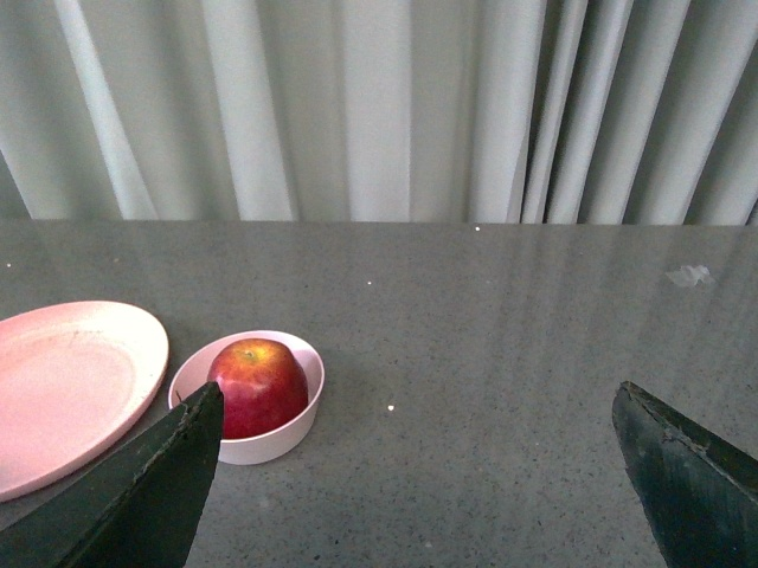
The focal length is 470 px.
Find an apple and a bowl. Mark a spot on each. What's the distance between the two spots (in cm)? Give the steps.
Apple: at (258, 375), depth ≈ 34.2 cm
Bowl: at (262, 449), depth ≈ 34.6 cm
Offset in the image plane ≈ 5.5 cm
Depth offset = 34.6 − 34.2 = 0.4 cm
Total distance = √(offset in the image plane² + depth offset²) = √(5.5² + 0.4²) = 5.5 cm
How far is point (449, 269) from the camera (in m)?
0.613
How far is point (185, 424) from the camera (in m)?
0.083
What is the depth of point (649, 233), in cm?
71.1
